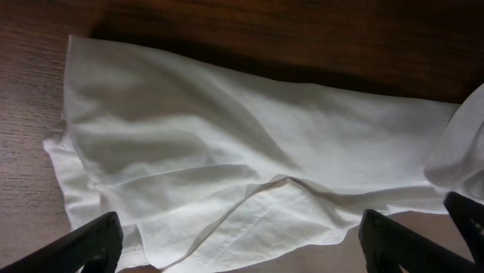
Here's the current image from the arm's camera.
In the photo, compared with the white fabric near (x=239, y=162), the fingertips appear lower.
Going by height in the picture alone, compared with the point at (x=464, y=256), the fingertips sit higher.
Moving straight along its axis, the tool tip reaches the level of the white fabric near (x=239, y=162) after 6.5cm.
